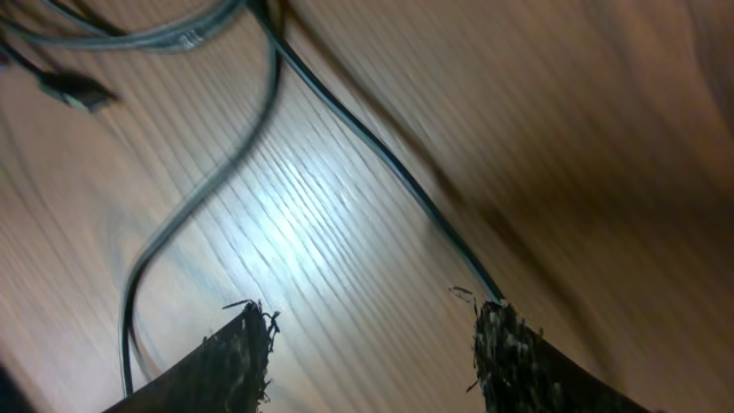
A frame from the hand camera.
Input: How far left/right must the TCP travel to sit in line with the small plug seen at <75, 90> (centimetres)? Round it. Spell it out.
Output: left by fourteen centimetres
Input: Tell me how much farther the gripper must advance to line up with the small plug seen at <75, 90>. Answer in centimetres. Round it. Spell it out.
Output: eleven centimetres
